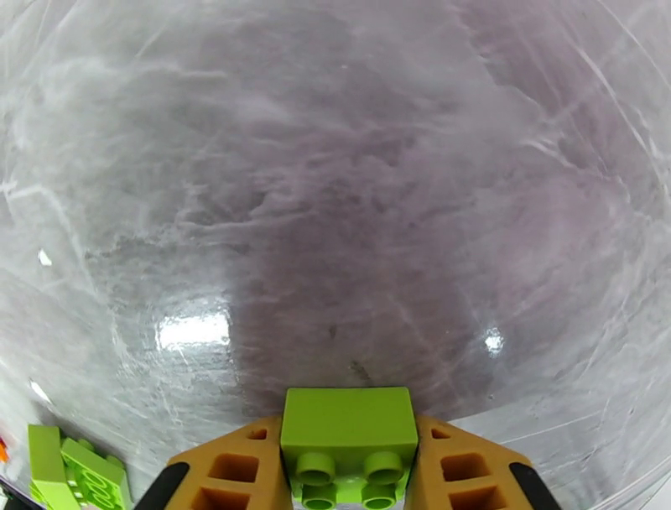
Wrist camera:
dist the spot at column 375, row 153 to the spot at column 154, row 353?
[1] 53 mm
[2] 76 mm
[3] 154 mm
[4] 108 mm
2
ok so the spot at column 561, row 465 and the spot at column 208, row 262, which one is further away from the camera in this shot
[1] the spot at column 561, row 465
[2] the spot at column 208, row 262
1
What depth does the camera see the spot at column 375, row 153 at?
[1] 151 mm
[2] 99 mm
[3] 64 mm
3
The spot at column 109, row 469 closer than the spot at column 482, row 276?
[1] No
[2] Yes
1
